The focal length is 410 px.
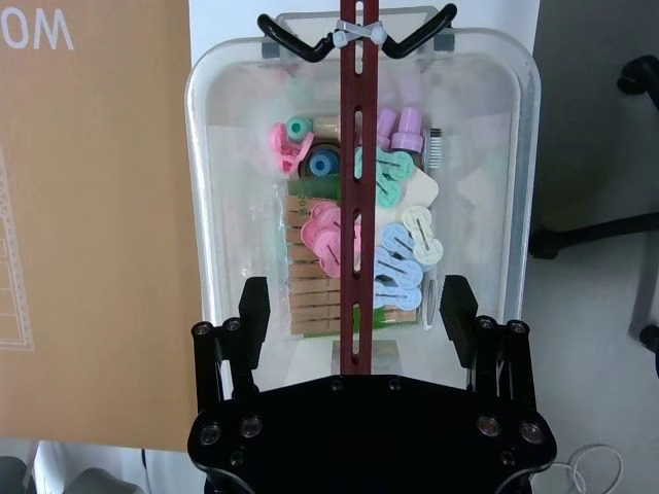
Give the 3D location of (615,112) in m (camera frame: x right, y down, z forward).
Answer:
(0.647, -0.304, 0.898)

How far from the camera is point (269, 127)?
1.167 feet

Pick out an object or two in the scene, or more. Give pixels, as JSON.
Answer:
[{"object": "white zip tie", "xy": [357, 31]}]

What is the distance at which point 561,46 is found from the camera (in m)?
0.868

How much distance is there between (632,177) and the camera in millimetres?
935

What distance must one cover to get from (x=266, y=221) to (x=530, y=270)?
79.6 cm

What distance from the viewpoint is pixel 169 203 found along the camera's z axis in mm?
440

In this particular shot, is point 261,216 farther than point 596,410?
No

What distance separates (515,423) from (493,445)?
10 mm

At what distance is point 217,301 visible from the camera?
259 millimetres

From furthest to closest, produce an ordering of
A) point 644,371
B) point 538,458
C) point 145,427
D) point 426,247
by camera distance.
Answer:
point 644,371 > point 145,427 > point 426,247 > point 538,458

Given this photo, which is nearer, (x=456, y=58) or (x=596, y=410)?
(x=456, y=58)

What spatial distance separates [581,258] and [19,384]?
3.560 ft

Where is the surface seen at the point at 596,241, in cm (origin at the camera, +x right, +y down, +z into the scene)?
(62.2, -1.5, 92.3)

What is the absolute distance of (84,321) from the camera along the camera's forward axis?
0.479m

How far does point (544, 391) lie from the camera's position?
1040mm

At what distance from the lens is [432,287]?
15.23 inches

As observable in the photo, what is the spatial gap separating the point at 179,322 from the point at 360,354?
0.305 meters
